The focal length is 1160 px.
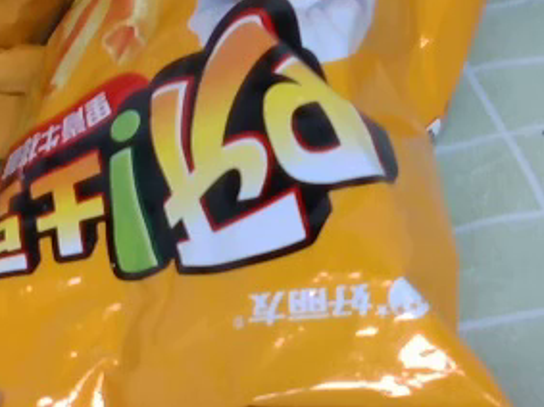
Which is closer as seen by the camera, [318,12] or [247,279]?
[247,279]

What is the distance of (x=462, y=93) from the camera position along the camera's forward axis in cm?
41.4

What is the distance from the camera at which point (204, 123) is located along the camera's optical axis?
312mm

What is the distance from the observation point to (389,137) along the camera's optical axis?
31.9 cm

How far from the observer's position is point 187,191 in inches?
11.96

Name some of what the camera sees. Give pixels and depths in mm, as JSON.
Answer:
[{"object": "big yellow bag", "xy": [241, 181], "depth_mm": 299}]

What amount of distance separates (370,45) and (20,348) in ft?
0.43

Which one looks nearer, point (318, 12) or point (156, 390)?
point (156, 390)

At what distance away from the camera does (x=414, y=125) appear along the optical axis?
35.4 cm

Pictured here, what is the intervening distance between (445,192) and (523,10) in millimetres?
112

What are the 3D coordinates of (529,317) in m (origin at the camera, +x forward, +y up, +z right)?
(0.335, -0.033, 0.073)

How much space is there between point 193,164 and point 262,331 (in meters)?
0.05

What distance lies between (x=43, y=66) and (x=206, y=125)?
0.11 m

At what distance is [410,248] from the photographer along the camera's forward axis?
28.5 cm

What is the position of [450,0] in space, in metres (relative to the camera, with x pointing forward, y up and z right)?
(0.391, 0.068, 0.060)

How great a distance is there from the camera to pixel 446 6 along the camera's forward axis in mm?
390

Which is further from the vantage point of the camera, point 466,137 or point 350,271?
point 466,137

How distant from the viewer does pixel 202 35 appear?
0.33 metres
